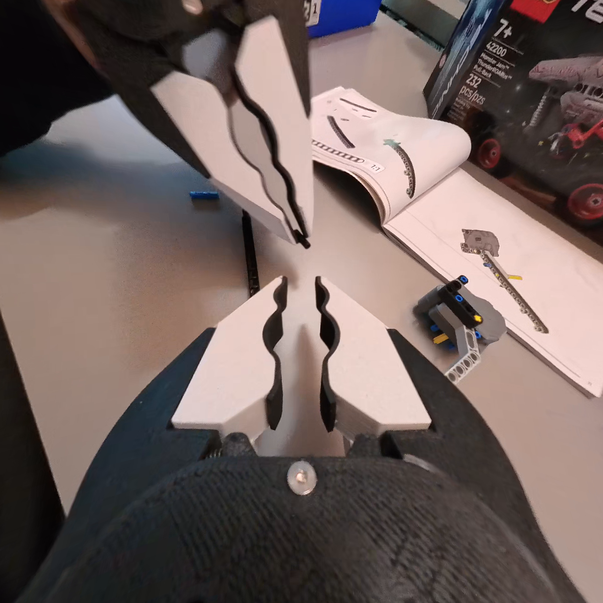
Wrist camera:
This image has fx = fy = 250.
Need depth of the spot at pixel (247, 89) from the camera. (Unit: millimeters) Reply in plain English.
Close to 121 millimetres.
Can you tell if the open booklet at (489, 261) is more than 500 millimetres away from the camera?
no
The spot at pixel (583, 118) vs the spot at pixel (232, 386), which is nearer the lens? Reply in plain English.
I'd say the spot at pixel (232, 386).
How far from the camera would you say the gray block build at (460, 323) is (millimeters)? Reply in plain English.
It's about 165 millimetres away.
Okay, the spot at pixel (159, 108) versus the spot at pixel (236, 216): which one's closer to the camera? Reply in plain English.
I'd say the spot at pixel (159, 108).
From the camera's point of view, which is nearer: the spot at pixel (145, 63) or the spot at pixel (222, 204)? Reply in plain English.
The spot at pixel (145, 63) is nearer the lens.
